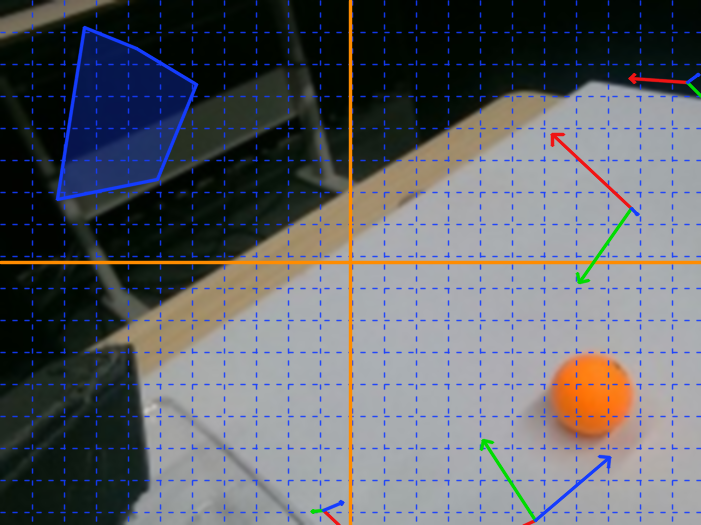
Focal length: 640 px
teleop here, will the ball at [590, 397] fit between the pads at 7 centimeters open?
yes
